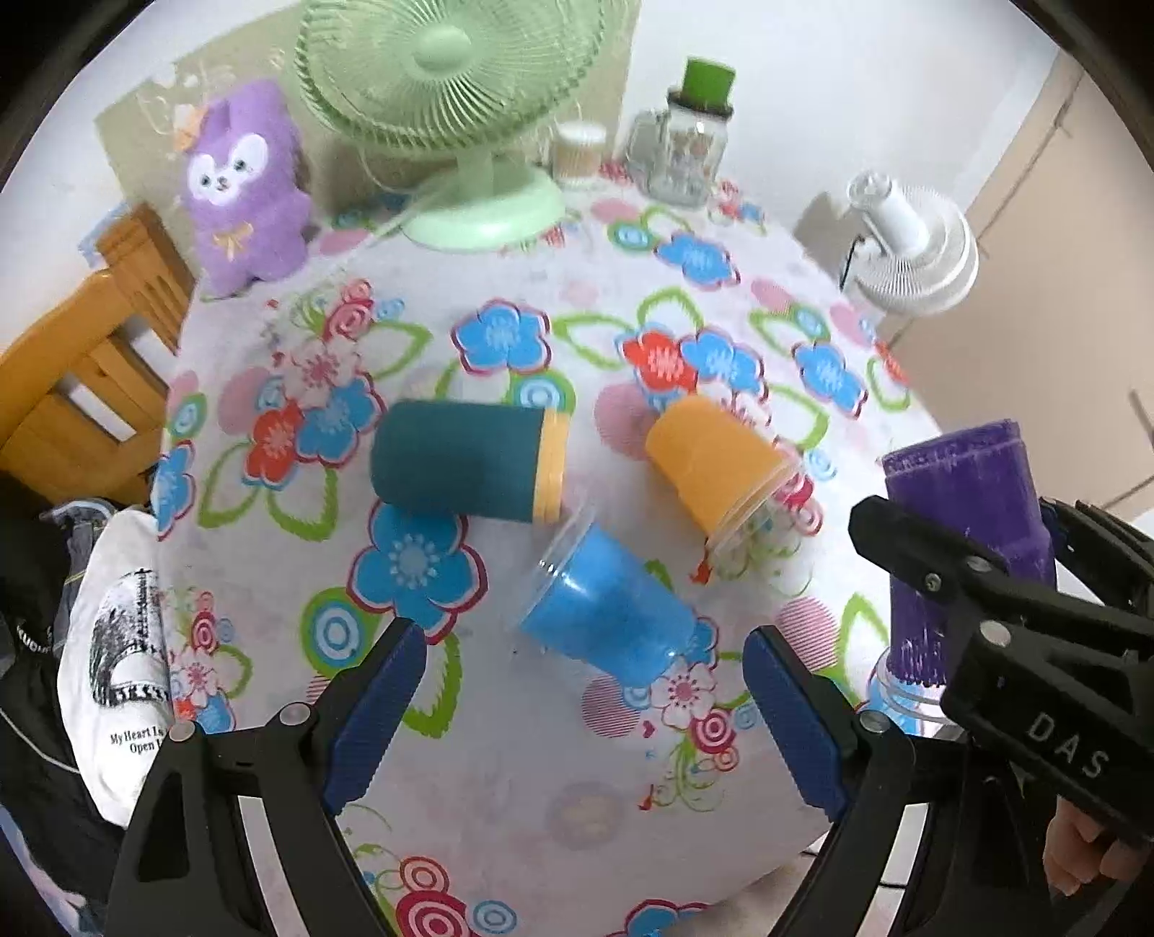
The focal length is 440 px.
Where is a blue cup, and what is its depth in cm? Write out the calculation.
Position in the image: (614, 613)
Endpoints: (593, 667), (657, 579)
Size in the image = √((657 - 593)² + (667 - 579)²) = 109 px
Real size ≈ 5.2 cm
Depth = focal length · real size / size in the image = 440 · 5.2 / 109 = 21.0 cm
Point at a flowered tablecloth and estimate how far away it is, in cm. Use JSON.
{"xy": [505, 779], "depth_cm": 21.0}
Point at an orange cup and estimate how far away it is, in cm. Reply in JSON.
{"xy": [711, 462], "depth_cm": 23.2}
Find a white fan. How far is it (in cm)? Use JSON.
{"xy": [917, 246], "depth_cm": 50.1}
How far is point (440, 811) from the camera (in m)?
0.197
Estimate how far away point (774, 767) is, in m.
0.222
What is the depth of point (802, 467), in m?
0.303
